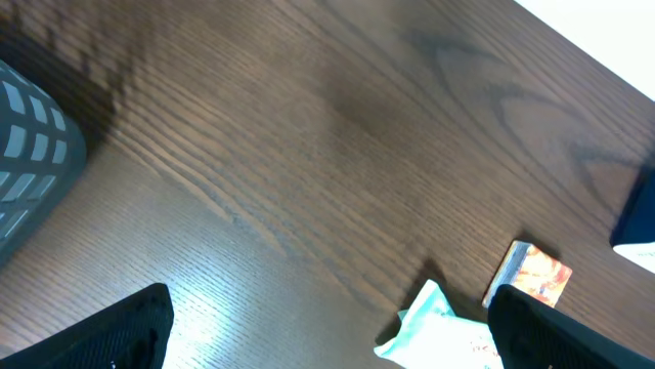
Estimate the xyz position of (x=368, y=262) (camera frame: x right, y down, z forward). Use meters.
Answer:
(0.038, 0.074, 0.317)

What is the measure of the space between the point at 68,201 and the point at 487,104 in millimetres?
407

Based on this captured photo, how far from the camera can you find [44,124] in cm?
22.4

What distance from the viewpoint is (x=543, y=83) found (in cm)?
34.8

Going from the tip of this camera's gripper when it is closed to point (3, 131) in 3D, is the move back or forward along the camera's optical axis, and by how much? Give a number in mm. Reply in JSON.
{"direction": "forward", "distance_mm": 93}

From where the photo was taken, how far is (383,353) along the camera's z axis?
31.4 centimetres

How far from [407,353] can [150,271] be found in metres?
0.25

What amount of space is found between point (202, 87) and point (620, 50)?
0.44m

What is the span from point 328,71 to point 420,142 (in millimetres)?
114

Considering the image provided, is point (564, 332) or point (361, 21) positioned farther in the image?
point (361, 21)

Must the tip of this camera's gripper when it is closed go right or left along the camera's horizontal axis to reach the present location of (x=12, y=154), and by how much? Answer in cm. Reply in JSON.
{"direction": "left", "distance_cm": 18.8}

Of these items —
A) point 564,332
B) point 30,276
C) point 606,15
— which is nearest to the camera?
point 564,332

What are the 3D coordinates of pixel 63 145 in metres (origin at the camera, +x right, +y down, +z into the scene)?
(-0.200, -0.030, 0.247)

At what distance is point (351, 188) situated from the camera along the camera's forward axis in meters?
0.32

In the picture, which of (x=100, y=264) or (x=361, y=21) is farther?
(x=361, y=21)

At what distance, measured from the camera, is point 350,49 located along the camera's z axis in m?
0.33

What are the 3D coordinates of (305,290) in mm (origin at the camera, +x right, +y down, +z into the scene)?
(-22, 97, 309)

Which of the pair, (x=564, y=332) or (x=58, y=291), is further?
(x=58, y=291)

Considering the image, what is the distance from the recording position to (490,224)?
0.33 m

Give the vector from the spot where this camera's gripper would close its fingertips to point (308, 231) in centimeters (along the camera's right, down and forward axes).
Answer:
(-1.9, 0.9, 21.7)

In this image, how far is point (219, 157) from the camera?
0.31 metres

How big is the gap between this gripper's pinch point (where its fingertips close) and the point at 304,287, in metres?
0.22

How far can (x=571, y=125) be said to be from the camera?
0.35 m

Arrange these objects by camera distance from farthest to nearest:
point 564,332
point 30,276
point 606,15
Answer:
1. point 606,15
2. point 30,276
3. point 564,332

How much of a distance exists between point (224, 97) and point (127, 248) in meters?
0.16

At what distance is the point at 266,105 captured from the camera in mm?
313

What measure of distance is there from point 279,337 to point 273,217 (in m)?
0.11
